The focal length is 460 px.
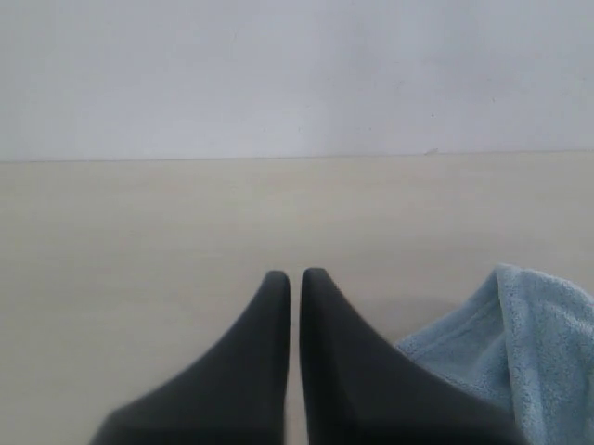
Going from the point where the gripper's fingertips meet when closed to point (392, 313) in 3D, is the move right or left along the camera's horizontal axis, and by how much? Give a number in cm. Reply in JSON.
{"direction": "right", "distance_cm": 8.5}

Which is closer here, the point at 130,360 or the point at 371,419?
the point at 371,419

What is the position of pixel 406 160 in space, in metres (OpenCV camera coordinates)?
(0.174, -0.065, 0.718)

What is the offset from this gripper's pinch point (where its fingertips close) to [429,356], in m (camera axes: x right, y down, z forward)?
(0.105, 0.091, 0.247)

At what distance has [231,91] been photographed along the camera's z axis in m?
0.640

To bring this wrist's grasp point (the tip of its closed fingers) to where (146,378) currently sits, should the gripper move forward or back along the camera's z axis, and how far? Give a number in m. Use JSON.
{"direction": "forward", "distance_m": 0.219}

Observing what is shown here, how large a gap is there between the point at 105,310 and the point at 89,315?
1.3 centimetres

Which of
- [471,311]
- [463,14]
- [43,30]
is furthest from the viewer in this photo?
[463,14]

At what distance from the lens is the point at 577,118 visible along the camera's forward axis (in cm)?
75.3

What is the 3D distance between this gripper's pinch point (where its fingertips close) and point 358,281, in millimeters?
335

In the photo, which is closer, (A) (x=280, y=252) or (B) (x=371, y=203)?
(A) (x=280, y=252)

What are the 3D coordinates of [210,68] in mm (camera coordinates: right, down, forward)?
(-115, -181, 619)

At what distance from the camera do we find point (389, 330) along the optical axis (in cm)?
39.0

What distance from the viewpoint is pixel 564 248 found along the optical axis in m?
0.514

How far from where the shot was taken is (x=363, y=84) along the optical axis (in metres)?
0.665

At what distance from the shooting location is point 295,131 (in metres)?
0.686

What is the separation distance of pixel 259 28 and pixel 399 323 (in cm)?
41.5

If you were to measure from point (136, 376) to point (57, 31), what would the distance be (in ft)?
1.460

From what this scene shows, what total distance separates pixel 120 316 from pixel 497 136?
628 mm

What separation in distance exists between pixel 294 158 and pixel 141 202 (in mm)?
245

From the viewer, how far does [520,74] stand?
697 mm

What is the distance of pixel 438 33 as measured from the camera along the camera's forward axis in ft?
2.114

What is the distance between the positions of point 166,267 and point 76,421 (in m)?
0.169

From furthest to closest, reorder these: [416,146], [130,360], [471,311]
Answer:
[416,146]
[471,311]
[130,360]

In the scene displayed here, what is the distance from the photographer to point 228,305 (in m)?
0.408

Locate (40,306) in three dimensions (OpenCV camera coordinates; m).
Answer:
(-0.222, 0.091, 0.402)

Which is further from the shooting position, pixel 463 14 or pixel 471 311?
pixel 463 14
